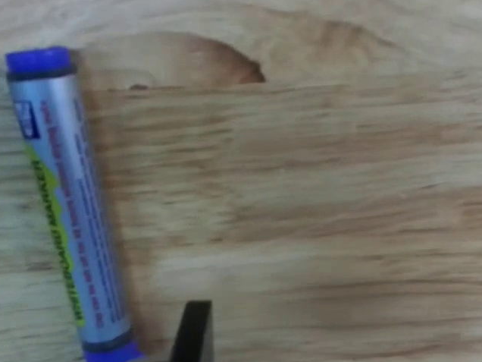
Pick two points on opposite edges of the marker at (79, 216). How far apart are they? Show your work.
Real span ~ 1.6 cm
Edge pixels: (48, 223), (104, 211)
Span in the image = sqrt((104 - 48)**2 + (223 - 211)**2) = 57 px
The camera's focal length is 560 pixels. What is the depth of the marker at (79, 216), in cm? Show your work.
Distance from the camera = focal length * real span / span in the image = 560 * 1.6 / 57 = 15.7 cm
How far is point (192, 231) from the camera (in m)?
0.19
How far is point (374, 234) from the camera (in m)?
0.19
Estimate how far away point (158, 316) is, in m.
0.20
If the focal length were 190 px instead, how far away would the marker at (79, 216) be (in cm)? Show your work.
Distance from the camera = focal length * real span / span in the image = 190 * 1.6 / 57 = 5.3 cm
